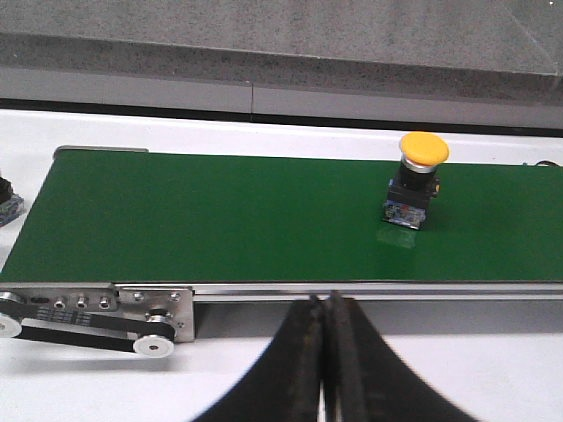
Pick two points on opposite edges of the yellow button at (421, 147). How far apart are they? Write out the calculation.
Actual span ≈ 3.6 cm
Edges: (400, 144), (448, 152)
Span in pixels = √((448 − 400)² + (152 − 144)²) = 49 px
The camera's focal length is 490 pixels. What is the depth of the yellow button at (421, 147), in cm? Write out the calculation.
Distance = focal length × actual span / span in pixels = 490 × 3.6 / 49 = 36.0 cm
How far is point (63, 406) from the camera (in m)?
0.34
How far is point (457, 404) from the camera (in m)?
0.37
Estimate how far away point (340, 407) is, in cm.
8.5
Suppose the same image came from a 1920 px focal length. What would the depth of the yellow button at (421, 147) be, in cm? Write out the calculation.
Distance = focal length × actual span / span in pixels = 1920 × 3.6 / 49 = 141.1 cm
